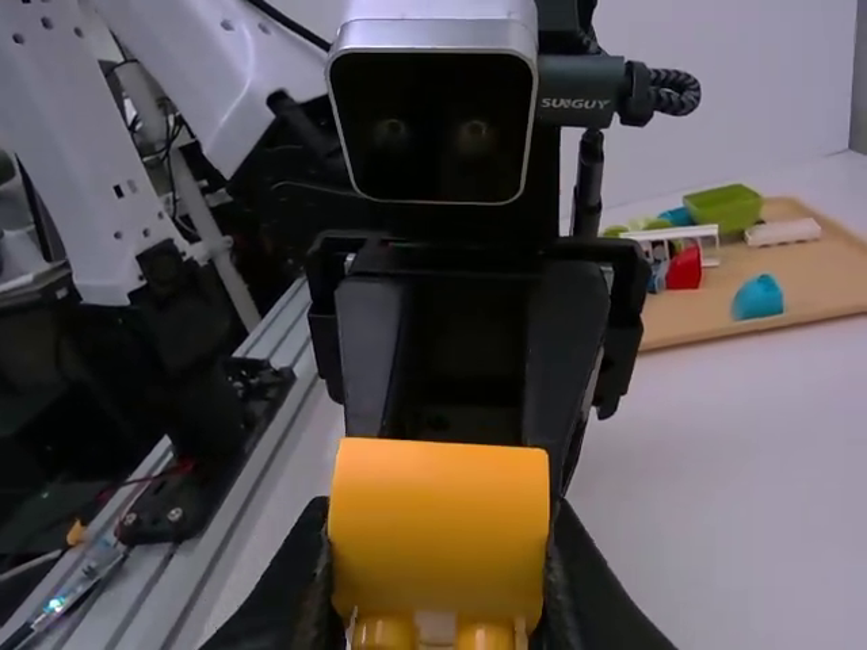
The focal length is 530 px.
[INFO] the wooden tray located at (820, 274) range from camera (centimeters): 47.6
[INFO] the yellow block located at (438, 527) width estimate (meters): 0.031
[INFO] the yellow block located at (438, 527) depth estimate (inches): 2.9
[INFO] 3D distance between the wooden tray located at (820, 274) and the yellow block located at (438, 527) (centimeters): 53.8
